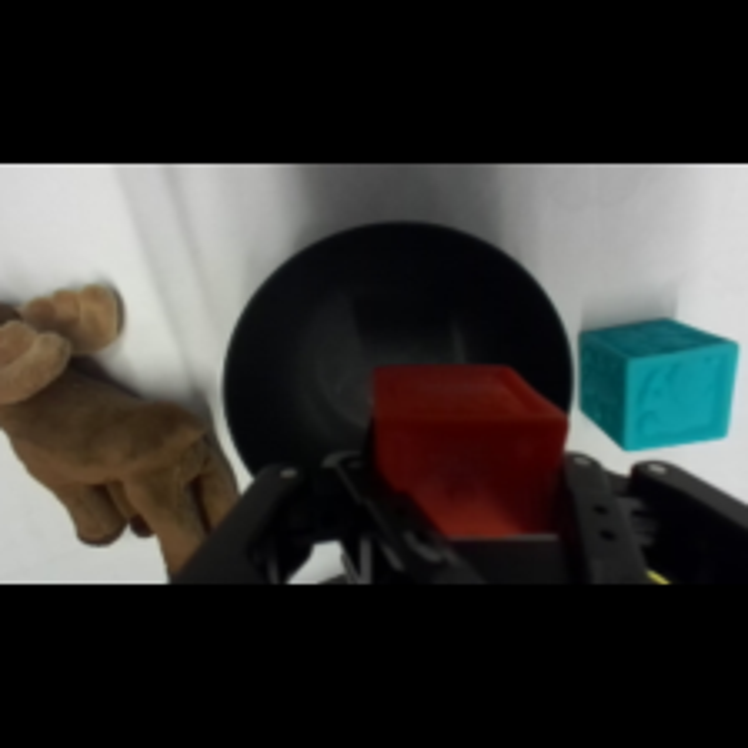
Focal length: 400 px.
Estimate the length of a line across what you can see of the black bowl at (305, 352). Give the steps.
Actual span ≈ 15.6 cm
Opposite edges: (227, 372), (546, 300)
Span in the image = √((546 − 227)² + (372 − 300)²) = 327 px
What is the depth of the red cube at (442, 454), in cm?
11.1
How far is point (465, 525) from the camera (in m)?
0.117
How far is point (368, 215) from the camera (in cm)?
22.8
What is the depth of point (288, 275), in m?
0.189
